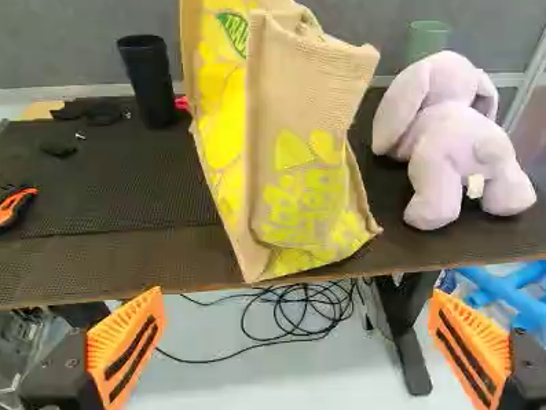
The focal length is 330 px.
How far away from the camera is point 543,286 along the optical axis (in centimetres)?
107.4

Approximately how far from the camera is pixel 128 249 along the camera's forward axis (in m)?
0.487

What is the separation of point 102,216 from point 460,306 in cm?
53.3

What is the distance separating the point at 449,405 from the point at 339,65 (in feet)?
3.311

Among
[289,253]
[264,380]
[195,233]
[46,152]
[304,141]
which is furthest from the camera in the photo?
[264,380]

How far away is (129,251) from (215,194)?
14.6 centimetres

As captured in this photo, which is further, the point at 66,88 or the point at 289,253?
the point at 66,88

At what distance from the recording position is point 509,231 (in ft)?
1.589

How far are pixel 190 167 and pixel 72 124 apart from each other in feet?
1.125

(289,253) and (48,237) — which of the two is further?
(48,237)

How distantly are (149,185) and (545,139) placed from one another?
1.325 metres

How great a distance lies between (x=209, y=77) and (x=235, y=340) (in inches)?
31.49

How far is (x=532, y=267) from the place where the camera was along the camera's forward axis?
1123 millimetres

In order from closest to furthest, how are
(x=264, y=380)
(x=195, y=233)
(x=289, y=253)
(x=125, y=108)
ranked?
(x=289, y=253), (x=195, y=233), (x=125, y=108), (x=264, y=380)

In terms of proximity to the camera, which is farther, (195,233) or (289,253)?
(195,233)

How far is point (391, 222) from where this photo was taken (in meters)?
0.510

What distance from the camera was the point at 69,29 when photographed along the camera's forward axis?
2.965ft

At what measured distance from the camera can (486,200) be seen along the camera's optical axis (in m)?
0.488

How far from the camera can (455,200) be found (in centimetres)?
45.6

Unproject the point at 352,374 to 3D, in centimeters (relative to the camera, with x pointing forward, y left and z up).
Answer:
(93.3, -23.6, -50.8)

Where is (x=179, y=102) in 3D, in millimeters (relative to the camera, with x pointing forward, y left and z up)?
(825, 224, 244)

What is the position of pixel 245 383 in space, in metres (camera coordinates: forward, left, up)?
(0.934, 0.083, -0.523)

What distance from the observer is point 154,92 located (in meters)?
0.701
